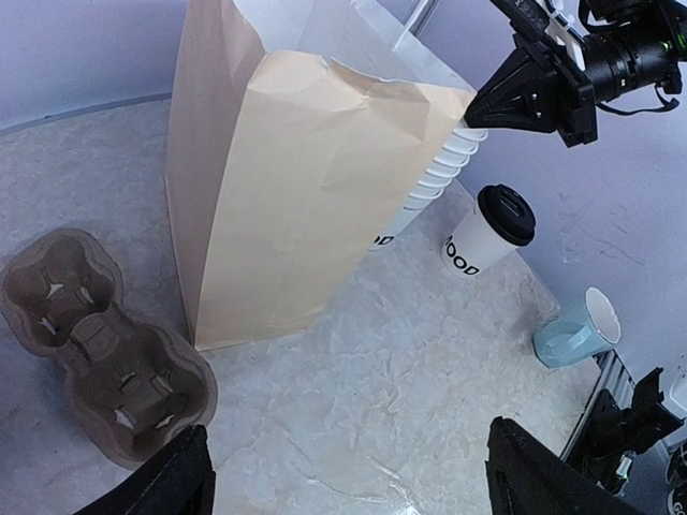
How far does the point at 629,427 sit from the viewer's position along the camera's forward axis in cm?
36.8

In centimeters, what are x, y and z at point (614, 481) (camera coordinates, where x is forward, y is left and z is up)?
(41.0, -41.8, -34.5)

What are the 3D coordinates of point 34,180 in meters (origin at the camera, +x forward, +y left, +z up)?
(0.317, 0.345, 0.086)

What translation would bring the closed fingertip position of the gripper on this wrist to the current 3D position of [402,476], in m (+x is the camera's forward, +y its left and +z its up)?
(0.221, -0.053, -0.156)

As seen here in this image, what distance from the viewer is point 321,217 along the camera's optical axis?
0.668 ft

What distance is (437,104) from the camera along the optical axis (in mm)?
159

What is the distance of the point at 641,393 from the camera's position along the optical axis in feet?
1.23

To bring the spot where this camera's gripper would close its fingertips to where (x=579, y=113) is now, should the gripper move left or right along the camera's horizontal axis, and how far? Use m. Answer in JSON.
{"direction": "right", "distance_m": 0.172}

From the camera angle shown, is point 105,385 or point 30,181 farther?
point 30,181

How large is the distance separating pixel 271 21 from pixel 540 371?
1.750 feet

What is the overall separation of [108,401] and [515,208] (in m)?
0.48

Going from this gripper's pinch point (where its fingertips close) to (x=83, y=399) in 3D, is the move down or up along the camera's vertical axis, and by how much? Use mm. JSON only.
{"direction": "down", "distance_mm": 50}

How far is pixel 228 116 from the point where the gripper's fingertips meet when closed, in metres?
0.12

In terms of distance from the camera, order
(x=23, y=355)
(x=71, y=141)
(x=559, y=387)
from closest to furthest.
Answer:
(x=23, y=355) → (x=71, y=141) → (x=559, y=387)

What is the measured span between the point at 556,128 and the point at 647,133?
359 mm

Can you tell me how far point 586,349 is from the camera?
0.41m

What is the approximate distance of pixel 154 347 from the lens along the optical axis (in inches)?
10.50

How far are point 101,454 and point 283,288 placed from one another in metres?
0.20

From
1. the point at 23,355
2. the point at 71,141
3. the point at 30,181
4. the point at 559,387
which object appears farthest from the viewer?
the point at 559,387

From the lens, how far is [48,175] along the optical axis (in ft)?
1.08

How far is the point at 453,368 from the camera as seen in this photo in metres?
0.41

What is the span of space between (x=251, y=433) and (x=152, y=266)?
18.1cm

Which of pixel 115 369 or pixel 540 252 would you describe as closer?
pixel 115 369

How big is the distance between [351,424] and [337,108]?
28.3 cm

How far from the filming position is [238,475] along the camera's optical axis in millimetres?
263

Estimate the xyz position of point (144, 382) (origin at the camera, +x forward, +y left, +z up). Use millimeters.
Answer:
(271, 165, -102)
